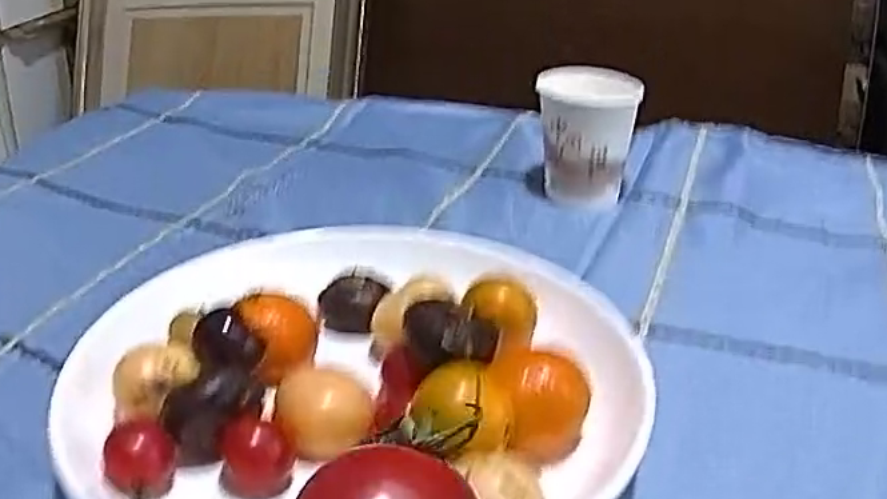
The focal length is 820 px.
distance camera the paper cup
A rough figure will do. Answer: 20 inches
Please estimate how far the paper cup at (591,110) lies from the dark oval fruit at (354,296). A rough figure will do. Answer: 9 inches
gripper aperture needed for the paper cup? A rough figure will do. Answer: 2 inches
